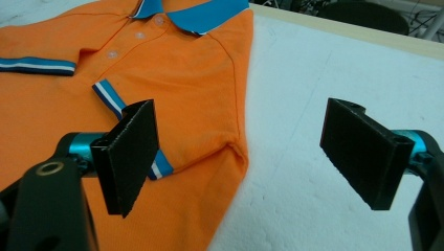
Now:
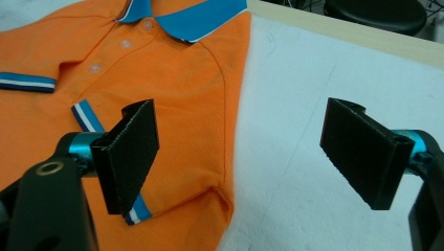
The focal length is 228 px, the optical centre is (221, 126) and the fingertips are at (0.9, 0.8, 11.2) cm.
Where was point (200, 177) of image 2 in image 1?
[217, 135]
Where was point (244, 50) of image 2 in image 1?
[249, 40]
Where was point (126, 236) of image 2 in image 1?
[149, 190]
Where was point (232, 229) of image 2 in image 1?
[247, 181]
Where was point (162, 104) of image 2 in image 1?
[177, 82]
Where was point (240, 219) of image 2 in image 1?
[253, 174]
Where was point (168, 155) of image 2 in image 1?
[184, 123]
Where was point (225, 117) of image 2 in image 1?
[236, 91]
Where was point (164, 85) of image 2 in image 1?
[178, 68]
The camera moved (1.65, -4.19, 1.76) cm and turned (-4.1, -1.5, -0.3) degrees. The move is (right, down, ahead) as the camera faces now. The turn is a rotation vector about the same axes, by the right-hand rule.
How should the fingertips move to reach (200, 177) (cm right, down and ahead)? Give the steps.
In image 1: (217, 135)
Lens distortion: small
Without the rotation = (217, 135) rotated by (4.1, 1.5, 0.3) degrees = (223, 119)
Disparity in y = 119 − 177 = -58 px
Pixels from centre = 119 − 126 = -7 px
Depth = (focal length × move down − pixels from centre × move ahead) ÷ disparity = (228 × (-4.19) − (-7) × 1.76) ÷ (-58) = (-955.32 − (-12.32)) ÷ (-58) = -943 ÷ (-58) = 16.3 cm
Right of the camera = (x − centre x) × depth ÷ focal length = (200 − 221) × 16.3 ÷ 228 = -1.5 cm
Down from the camera = (y − centre y) × depth ÷ focal length = (177 − 126) × 16.3 ÷ 228 = 3.6 cm
Offset = (right, down, depth) − fingertips = (-1.5, 3.6, 16.3) − (0.9, 0.8, 11.2) = (-2.4, 2.8, 5.1) cm
Is that point where the fingertips would close? no
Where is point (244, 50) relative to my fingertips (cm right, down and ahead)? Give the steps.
In image 1: (249, 40)
Lens distortion: small
Without the rotation = (249, 40) rotated by (4.1, 1.5, 0.3) degrees = (257, 21)
Disparity in y = 21 − 50 = -29 px
Pixels from centre = 21 − 126 = -105 px
Depth = (focal length × move down − pixels from centre × move ahead) ÷ disparity = (228 × (-4.19) − (-105) × 1.76) ÷ (-29) = (-955.32 − (-184.8)) ÷ (-29) = -770.52 ÷ (-29) = 26.6 cm
Right of the camera = (x − centre x) × depth ÷ focal length = (244 − 221) × 26.6 ÷ 228 = 2.7 cm
Down from the camera = (y − centre y) × depth ÷ focal length = (50 − 126) × 26.6 ÷ 228 = -8.9 cm
Offset = (right, down, depth) − fingertips = (2.7, -8.9, 26.6) − (0.9, 0.8, 11.2) = (1.8, -9.7, 15.4) cm
Is that point where the fingertips would close? no
